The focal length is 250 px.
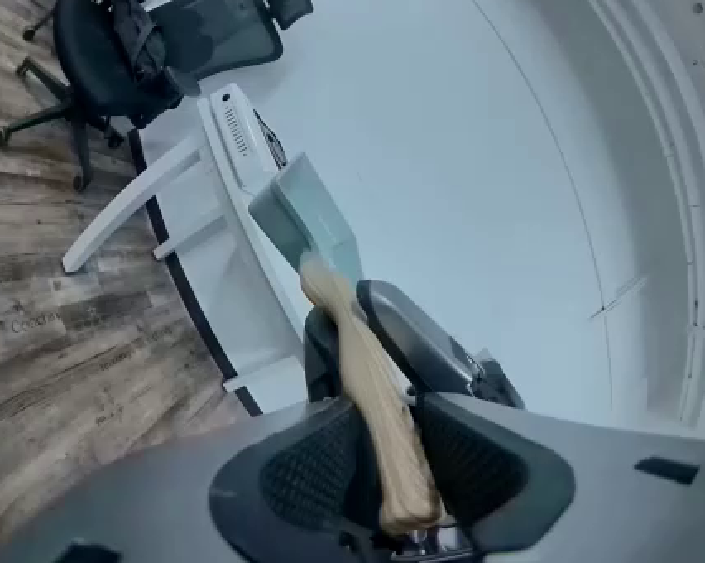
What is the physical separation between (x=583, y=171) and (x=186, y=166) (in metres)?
1.886

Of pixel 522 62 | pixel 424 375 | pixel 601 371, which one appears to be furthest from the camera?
pixel 601 371

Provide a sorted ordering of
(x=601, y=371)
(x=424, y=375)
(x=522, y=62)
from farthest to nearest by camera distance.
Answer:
1. (x=601, y=371)
2. (x=522, y=62)
3. (x=424, y=375)

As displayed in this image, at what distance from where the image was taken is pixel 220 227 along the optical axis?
1166 mm

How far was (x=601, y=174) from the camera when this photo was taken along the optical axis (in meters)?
1.028

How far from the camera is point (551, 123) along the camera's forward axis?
1012 mm

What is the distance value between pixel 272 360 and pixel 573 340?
69.22 inches

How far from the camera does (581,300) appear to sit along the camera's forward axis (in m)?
1.143

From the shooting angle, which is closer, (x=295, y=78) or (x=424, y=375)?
(x=424, y=375)

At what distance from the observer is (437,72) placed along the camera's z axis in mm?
1021

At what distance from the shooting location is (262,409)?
4.180 ft

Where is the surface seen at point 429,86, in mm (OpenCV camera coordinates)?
(368, -995, 1037)

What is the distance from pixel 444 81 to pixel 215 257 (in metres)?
1.470

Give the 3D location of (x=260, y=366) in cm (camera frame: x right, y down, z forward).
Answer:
(-47.7, 43.7, 123.6)

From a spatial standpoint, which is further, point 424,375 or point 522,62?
point 522,62

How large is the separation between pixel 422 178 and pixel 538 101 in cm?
89.3

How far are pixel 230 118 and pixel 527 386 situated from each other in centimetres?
182.2

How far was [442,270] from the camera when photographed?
115.5 centimetres

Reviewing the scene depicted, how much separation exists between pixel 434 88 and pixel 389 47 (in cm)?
34.2

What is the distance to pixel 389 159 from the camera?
1.099 meters

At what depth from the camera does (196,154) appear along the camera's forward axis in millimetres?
569

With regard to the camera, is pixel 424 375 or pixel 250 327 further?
pixel 250 327

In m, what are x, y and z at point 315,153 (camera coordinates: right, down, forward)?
(-0.186, -0.606, 1.109)
